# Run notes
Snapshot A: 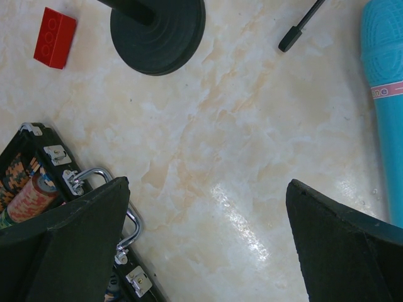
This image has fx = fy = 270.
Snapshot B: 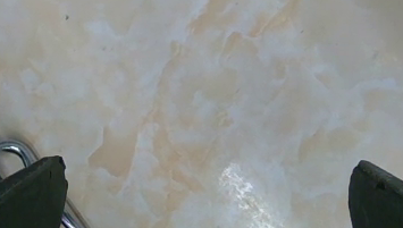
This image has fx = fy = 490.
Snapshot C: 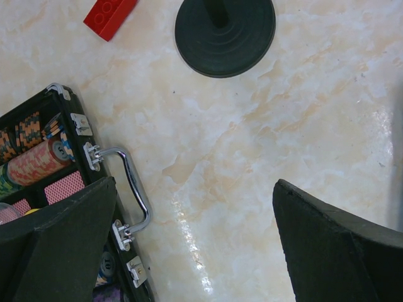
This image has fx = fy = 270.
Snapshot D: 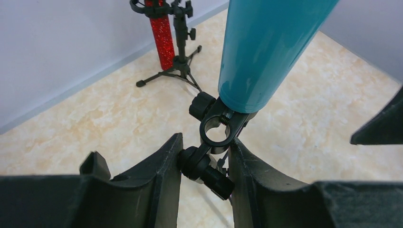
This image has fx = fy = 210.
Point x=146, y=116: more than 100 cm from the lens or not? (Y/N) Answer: N
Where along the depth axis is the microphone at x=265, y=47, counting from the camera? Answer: 7.5 cm
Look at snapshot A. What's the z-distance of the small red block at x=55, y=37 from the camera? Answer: 32.5 cm
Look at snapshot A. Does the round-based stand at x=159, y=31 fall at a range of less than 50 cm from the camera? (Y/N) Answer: Y
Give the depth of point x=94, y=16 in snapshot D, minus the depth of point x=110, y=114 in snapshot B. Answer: 12.0 cm
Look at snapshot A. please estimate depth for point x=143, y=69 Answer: 29.1 cm
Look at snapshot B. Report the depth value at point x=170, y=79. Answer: 29.0 cm
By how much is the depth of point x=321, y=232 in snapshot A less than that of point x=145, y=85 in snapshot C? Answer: 22.6 cm
